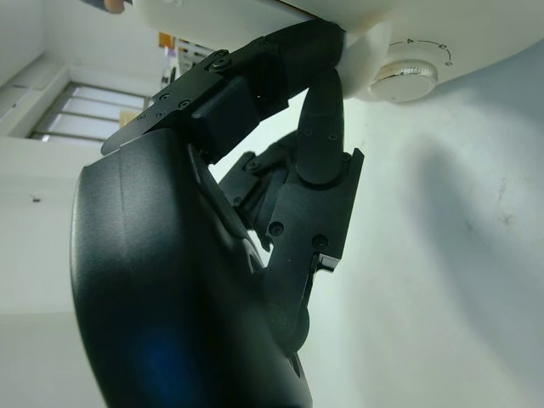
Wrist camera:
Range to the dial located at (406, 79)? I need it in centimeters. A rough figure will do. 10
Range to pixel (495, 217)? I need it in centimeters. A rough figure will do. 9
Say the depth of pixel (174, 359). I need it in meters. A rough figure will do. 0.04
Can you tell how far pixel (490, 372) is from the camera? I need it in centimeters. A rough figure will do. 10
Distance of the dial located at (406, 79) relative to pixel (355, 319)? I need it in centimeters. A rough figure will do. 13
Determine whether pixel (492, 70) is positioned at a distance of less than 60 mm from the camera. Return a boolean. false
